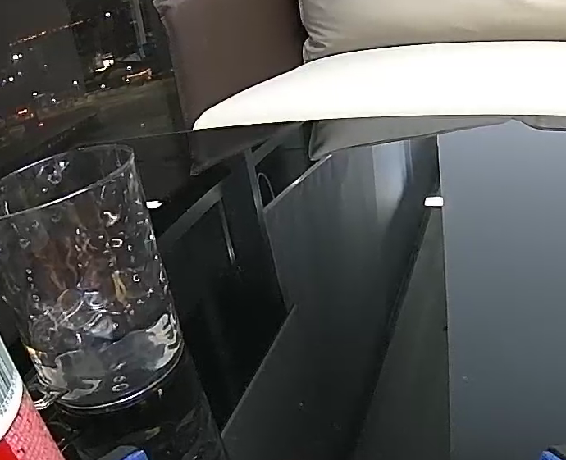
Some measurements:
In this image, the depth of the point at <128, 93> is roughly 2.060 m.
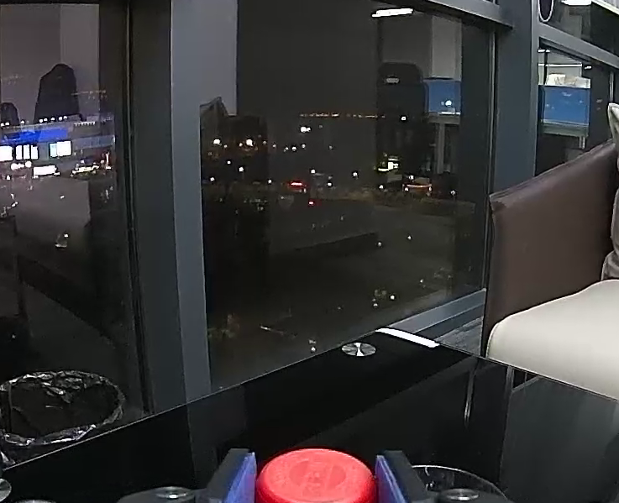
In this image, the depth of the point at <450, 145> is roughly 2.200 m.
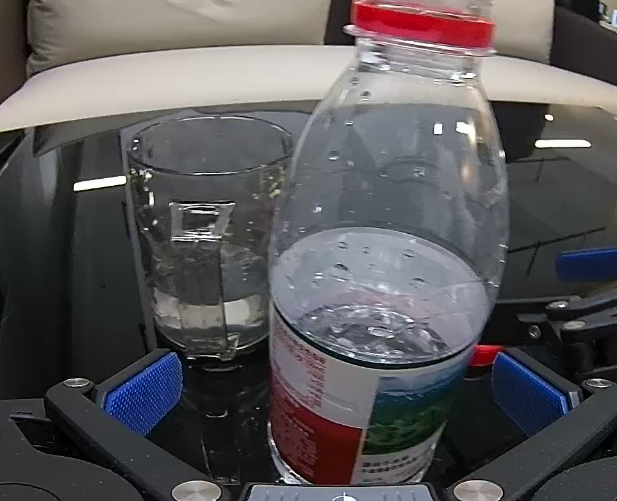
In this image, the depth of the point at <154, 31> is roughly 1.187 m.
